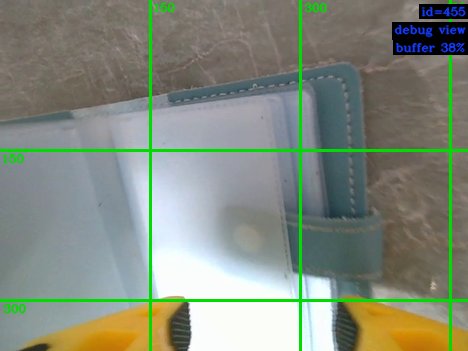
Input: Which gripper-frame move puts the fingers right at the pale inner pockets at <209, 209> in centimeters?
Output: left: 1.7 / up: 2.3 / forward: 2.0
